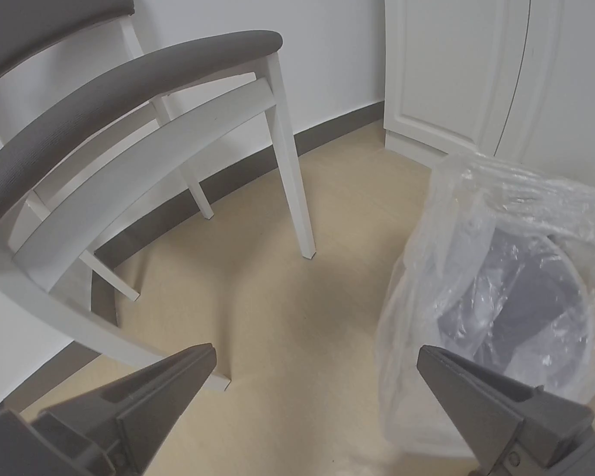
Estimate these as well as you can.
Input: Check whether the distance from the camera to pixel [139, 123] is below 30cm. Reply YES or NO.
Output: NO
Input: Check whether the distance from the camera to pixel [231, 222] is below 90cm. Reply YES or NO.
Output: YES
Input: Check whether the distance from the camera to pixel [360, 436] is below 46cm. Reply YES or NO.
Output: YES
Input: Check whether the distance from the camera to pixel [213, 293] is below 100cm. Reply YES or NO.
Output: YES
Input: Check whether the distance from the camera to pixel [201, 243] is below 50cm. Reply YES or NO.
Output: NO
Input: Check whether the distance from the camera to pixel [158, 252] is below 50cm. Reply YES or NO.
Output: NO
